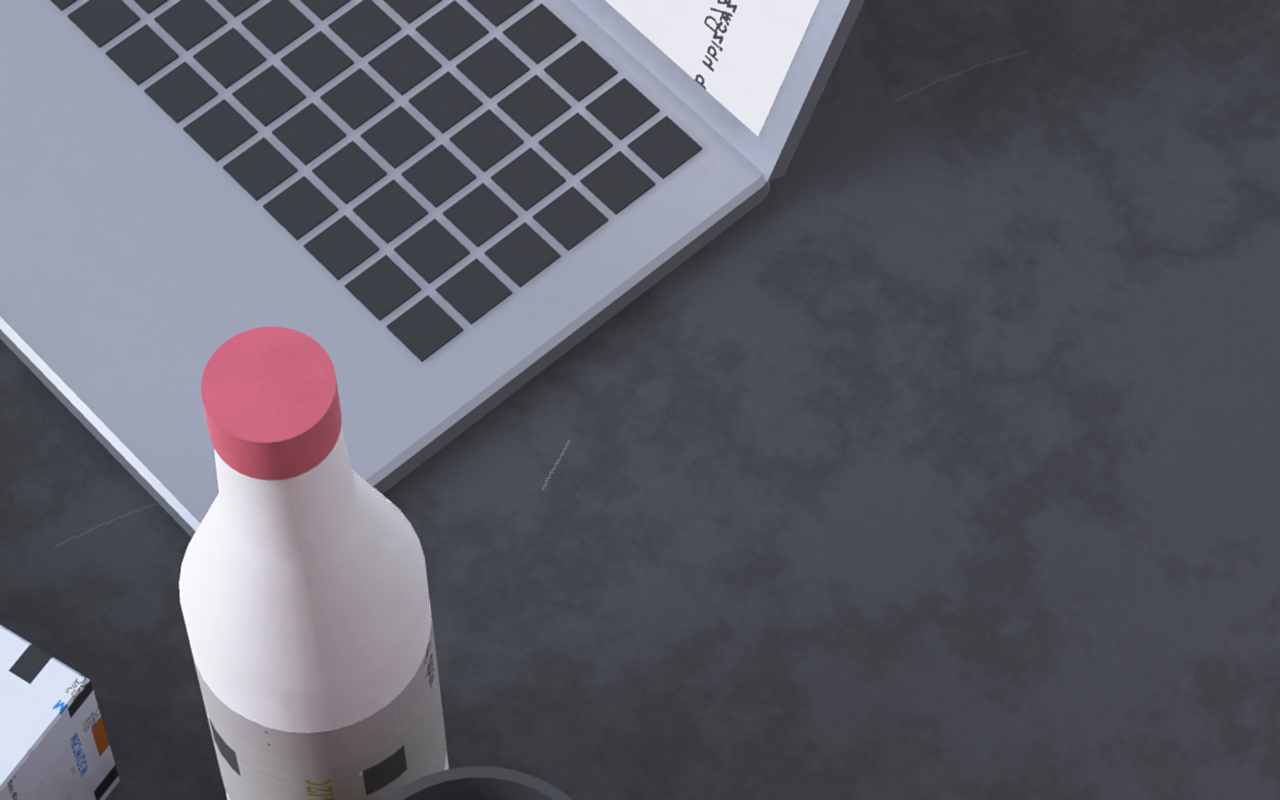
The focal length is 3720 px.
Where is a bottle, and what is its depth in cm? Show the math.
Position in the image: (305, 592)
Endpoints: (180, 580), (422, 551)
Apparent span = sqrt((422 - 180)^2 + (580 - 551)^2) = 244 px
Physical span: about 5.8 cm
Depth = focal length * physical span / apparent span = 3720 * 5.8 / 244 = 88.4 cm
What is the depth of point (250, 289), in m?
1.096
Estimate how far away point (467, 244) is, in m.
1.104
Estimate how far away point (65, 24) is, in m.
1.145
